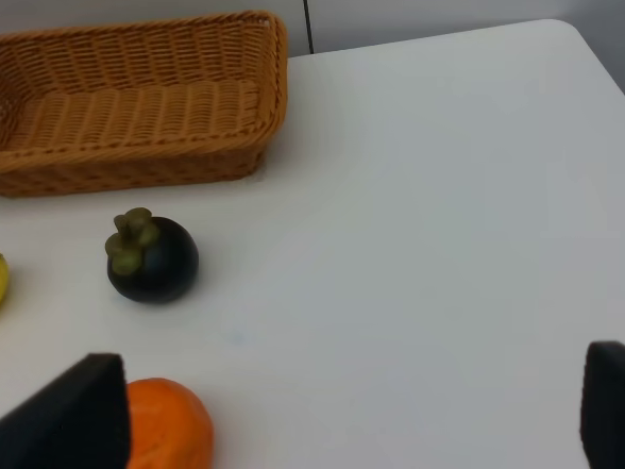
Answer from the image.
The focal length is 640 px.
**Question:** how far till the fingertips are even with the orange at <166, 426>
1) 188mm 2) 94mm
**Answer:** 1

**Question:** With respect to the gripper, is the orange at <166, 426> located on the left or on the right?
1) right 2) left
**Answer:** 2

